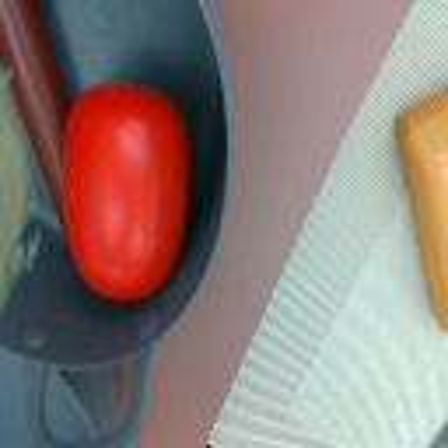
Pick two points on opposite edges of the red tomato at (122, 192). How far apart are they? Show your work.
True size: about 4.5 cm
Edges: (64, 192), (187, 192)
Size in the image = 187 - 64 = 123 px
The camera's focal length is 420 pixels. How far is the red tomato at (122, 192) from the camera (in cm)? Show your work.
Distance = focal length * true size / size in the image = 420 * 4.5 / 123 = 15.4 cm
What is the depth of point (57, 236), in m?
0.191
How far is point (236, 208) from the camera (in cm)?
17.9
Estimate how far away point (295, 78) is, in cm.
16.3
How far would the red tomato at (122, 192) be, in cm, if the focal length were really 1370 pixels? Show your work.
Distance = focal length * true size / size in the image = 1370 * 4.5 / 123 = 50.1 cm
